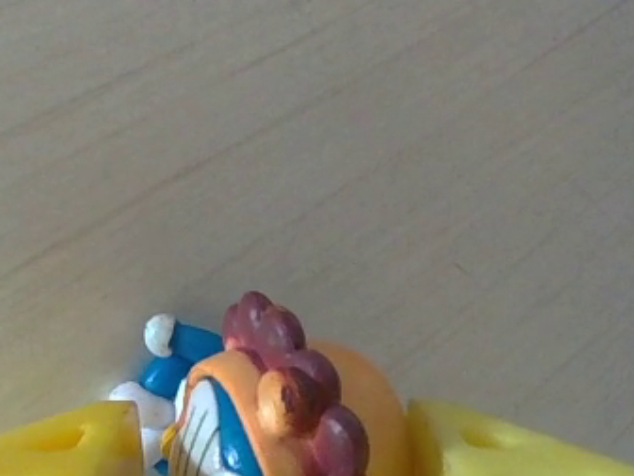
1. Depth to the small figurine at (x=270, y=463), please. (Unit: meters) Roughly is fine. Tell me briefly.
That's 0.08 meters.
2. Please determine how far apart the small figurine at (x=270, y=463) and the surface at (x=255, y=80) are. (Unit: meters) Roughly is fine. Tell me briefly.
~0.06 meters
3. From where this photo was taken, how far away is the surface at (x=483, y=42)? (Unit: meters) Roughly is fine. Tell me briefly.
0.14 meters from the camera.
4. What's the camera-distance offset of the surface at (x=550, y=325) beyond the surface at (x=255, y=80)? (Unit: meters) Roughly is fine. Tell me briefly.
Depth difference is 0.03 meters.
